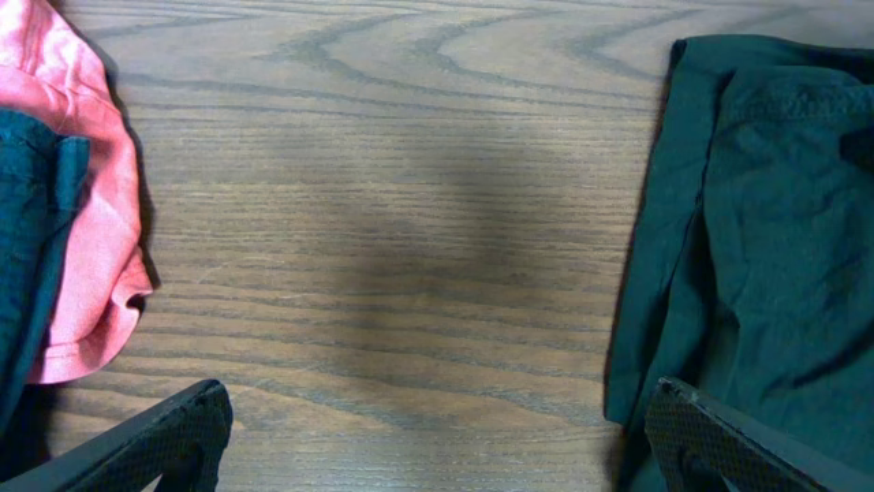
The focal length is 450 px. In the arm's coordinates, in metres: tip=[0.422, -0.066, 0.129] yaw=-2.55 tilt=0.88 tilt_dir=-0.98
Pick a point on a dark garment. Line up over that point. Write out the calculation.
Dark garment: pixel (779, 231)
Spot straight below the gripper: (434, 428)
Gap right in the image ≈ 0.199 m
Gap up in the image ≈ 0.107 m
Image right, in the arm's axes = (cos(yaw), sin(yaw)) = (cos(-2.55), sin(-2.55)) = (-0.830, -0.558)
Image up, in the arm's axes = (-sin(yaw), cos(yaw)) = (0.558, -0.830)
Move = gap right × image right + gap up × image up = 0.199 × (-0.830, -0.558) + 0.107 × (0.558, -0.830) = (-0.105, -0.200) m
Goal = tip + move = (0.422, -0.066) + (-0.105, -0.200) = (0.317, -0.266) m
Distance to move = √((-0.105)² + (-0.200)²) = 0.226 m
Already lined up (within 0.02 m)? 0.226 ≥ 0.02, so no
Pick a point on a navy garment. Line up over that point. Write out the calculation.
Navy garment: pixel (21, 231)
Spot straight below the gripper: (434, 428)
Gap right in the image ≈ -0.202 m
Gap up in the image ≈ 0.084 m
Image right, in the arm's axes = (cos(yaw), sin(yaw)) = (cos(-2.55), sin(-2.55)) = (-0.830, -0.558)
Image up, in the arm's axes = (-sin(yaw), cos(yaw)) = (0.558, -0.830)
Move = gap right × image right + gap up × image up = -0.202 × (-0.830, -0.558) + 0.084 × (0.558, -0.830) = (0.215, 0.043) m
Goal = tip + move = (0.422, -0.066) + (0.215, 0.043) = (0.637, -0.023) m
Distance to move = √(0.215² + 0.043²) = 0.219 m
Already lined up (within 0.02 m)? 0.219 ≥ 0.02, so no
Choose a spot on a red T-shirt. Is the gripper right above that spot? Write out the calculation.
Red T-shirt: pixel (112, 198)
Spot straight below the gripper: (434, 428)
Gap right in the image ≈ -0.186 m
Gap up in the image ≈ 0.118 m
Image right, in the arm's axes = (cos(yaw), sin(yaw)) = (cos(-2.55), sin(-2.55)) = (-0.830, -0.558)
Image up, in the arm's axes = (-sin(yaw), cos(yaw)) = (0.558, -0.830)
Move = gap right × image right + gap up × image up = -0.186 × (-0.830, -0.558) + 0.118 × (0.558, -0.830) = (0.220, 0.006) m
Goal = tip + move = (0.422, -0.066) + (0.220, 0.006) = (0.642, -0.060) m
Distance to move = √(0.220² + 0.006²) = 0.220 m
Lined up (within 0.02 m)? 0.220 ≥ 0.02, so no
